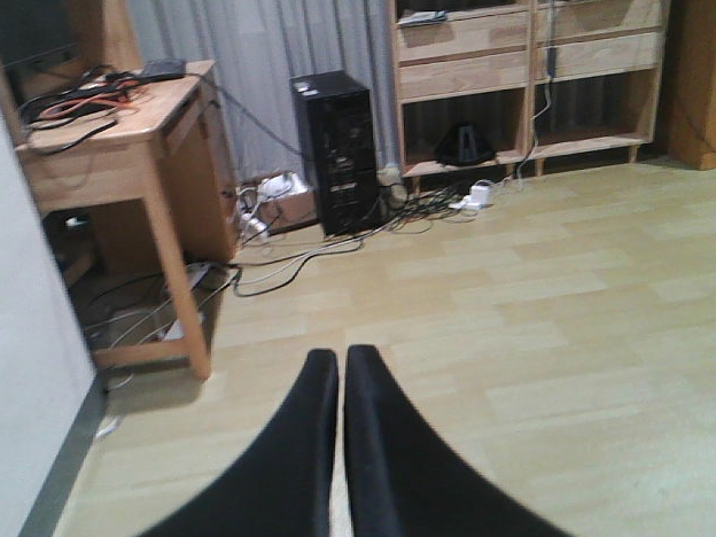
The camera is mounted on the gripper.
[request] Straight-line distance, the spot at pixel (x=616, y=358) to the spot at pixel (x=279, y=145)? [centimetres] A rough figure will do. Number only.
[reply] 195
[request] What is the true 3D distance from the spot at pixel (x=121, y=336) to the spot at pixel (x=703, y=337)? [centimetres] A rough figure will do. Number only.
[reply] 172
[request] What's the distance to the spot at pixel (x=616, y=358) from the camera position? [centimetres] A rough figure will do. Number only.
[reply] 153
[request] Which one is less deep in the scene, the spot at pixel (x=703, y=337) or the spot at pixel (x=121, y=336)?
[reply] spot at pixel (x=703, y=337)
